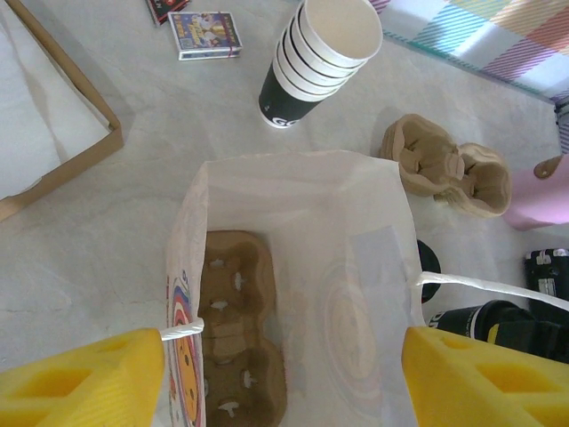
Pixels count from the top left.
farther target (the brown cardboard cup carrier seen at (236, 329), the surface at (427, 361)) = The brown cardboard cup carrier seen at (236, 329)
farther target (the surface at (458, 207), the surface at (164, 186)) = The surface at (458, 207)
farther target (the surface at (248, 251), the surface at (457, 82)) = The surface at (457, 82)
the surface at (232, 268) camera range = 41.5cm
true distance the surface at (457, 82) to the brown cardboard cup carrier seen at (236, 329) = 60.0cm
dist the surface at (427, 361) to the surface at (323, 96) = 36.0cm
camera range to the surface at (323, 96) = 39.8cm
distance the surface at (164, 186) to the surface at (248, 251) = 12.8cm
